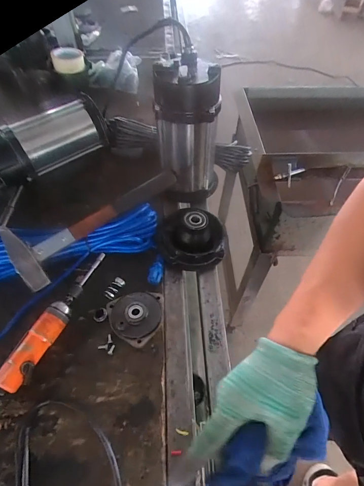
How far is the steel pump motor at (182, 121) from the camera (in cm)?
60.7
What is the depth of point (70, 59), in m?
0.91
